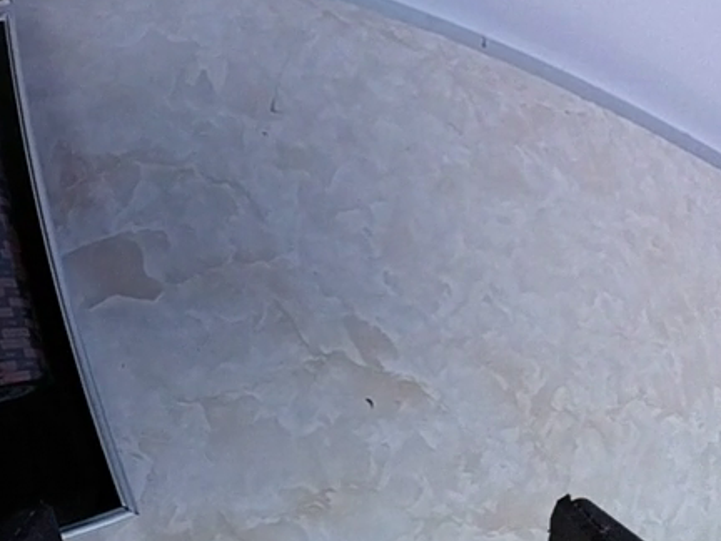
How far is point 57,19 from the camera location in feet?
0.800

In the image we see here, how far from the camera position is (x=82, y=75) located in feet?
0.786

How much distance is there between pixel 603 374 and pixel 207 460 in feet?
0.703

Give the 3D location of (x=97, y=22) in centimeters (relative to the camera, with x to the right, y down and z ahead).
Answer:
(-12.7, -12.3, 25.2)

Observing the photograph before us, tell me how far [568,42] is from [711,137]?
19.6 cm

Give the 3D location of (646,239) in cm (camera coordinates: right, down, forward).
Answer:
(19.1, -1.9, 36.3)

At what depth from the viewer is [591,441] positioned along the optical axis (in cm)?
28.7

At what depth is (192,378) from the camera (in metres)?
0.217

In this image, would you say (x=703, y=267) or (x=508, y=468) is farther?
(x=703, y=267)

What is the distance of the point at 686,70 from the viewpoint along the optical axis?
1.295 ft

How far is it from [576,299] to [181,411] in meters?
0.218

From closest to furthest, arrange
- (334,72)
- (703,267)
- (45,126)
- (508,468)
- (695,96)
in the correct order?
1. (45,126)
2. (508,468)
3. (334,72)
4. (703,267)
5. (695,96)

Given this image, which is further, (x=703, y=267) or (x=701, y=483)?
(x=703, y=267)

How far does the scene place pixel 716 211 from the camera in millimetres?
423

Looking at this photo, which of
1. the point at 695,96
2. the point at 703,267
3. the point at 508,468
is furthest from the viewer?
the point at 695,96

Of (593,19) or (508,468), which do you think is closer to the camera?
(508,468)

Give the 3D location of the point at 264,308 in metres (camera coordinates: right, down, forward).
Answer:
(-0.039, 0.015, 0.239)

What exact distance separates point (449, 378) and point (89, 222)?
0.170 m

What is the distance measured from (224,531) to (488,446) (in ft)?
0.408

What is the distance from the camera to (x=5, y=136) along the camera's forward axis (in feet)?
0.606

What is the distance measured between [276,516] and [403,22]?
0.925 feet

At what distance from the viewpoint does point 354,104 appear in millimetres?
297

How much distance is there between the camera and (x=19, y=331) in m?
0.160
